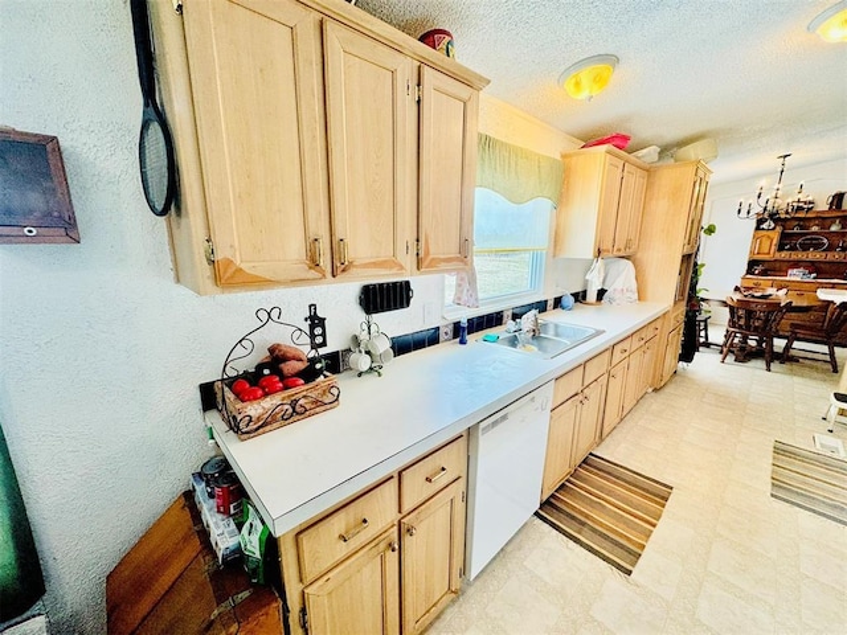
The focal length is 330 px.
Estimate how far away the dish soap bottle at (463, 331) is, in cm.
197.3
